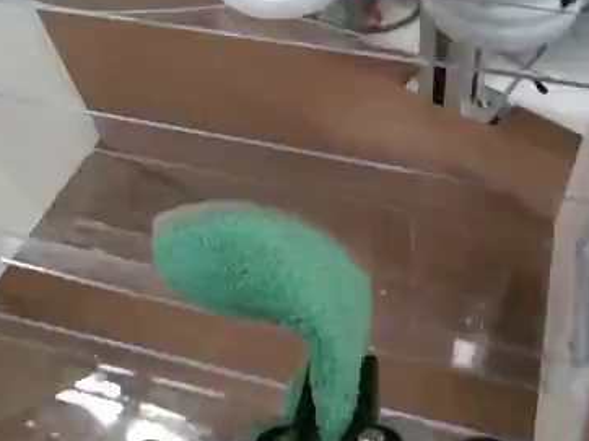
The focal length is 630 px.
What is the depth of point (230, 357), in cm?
36.1
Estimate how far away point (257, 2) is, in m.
0.251
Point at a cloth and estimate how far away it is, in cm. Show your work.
Position in the image: (280, 290)
Endpoints: (197, 204), (359, 378)
Size in the image = sqrt((359 - 197)**2 + (378 - 204)**2) = 238 px
Physical size ~ 5.6 cm
Distance from the camera = focal length * physical size / size in the image = 630 * 5.6 / 238 = 14.8 cm
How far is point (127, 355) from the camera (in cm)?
36.1
